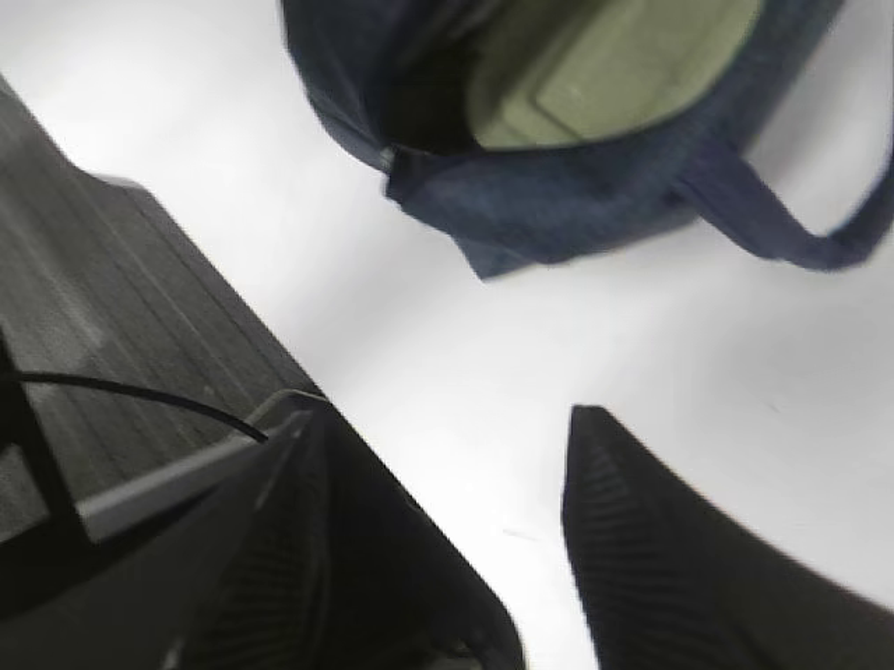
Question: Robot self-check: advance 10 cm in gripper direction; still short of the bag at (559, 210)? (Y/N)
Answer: N

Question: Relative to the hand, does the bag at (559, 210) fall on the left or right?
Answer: right

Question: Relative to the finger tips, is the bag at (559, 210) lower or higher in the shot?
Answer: higher

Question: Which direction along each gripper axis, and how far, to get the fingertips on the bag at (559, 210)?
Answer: right 3.1 cm, up 2.4 cm and forward 7.0 cm

